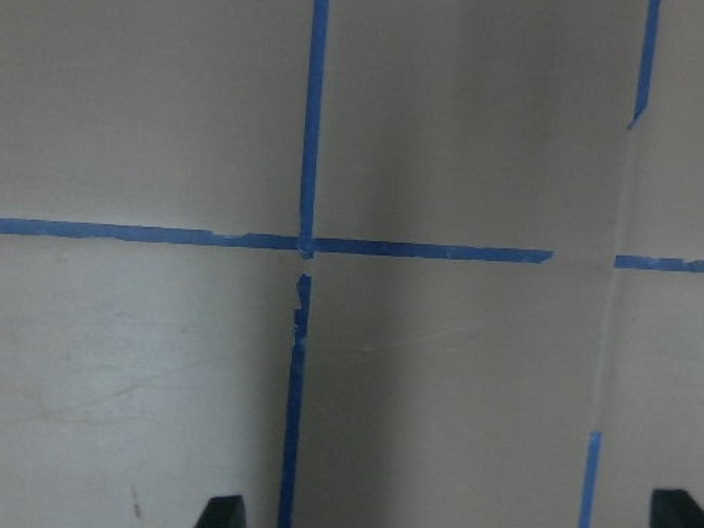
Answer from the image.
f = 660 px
> Distance from the surface at 671,124 to the surface at 384,267?
A) 14.9 centimetres B) 24.7 centimetres
B
> How far away from the viewer does the surface at 442,373 sit?
A) 32.5 centimetres B) 73.9 centimetres C) 21.6 centimetres D) 49.0 centimetres
D
> What depth would a depth sensor at the camera report for the surface at 519,200?
A) 99.6 centimetres B) 48.2 centimetres C) 69.3 centimetres D) 143.2 centimetres
B
